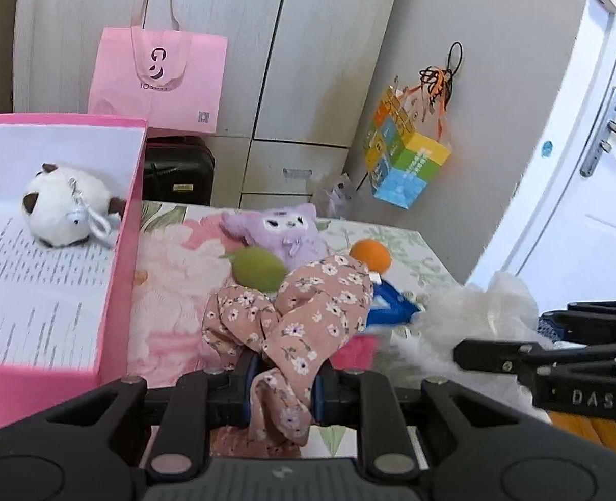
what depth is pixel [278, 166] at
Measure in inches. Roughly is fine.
The z-distance from the camera to pixel [278, 166] is 47 in.
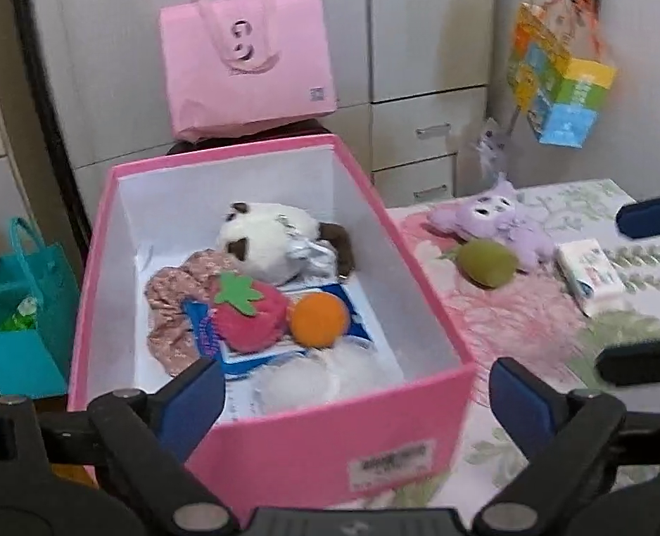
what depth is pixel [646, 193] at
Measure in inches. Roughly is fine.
The z-distance from the camera to pixel [646, 193] is 34 in.
